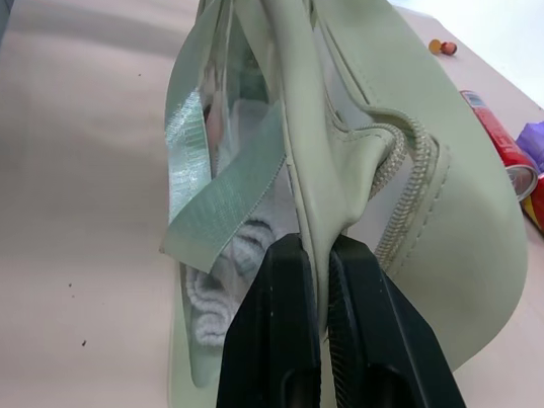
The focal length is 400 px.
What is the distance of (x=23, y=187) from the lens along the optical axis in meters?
0.243

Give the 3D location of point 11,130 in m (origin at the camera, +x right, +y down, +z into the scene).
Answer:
(-0.180, -0.051, 0.275)

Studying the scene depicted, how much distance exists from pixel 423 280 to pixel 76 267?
0.605ft

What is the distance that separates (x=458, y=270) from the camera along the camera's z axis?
0.103m

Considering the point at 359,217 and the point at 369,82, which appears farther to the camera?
the point at 369,82

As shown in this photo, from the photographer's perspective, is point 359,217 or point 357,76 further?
point 357,76

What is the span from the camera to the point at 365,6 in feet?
0.482

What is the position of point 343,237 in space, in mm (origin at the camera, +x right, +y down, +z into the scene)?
(16, 7, 89)

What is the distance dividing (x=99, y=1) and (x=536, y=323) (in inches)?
20.93

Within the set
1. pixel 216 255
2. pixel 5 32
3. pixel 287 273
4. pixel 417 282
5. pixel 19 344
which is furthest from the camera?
pixel 5 32

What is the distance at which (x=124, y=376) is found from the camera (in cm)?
18.5

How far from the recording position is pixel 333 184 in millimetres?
91

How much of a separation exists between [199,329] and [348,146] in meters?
0.140

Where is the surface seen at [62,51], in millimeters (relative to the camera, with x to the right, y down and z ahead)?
(-191, -139, 362)

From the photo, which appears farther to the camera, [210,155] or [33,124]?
[33,124]

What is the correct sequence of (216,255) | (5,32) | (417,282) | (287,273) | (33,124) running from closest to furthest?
(287,273), (417,282), (216,255), (33,124), (5,32)

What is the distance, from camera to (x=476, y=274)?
4.05 inches

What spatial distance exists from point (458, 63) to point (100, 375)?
751 millimetres

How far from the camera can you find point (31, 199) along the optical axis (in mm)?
239

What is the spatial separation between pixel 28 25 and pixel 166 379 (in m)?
0.362

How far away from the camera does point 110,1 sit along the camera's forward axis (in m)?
0.460

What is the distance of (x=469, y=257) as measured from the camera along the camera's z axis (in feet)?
0.330
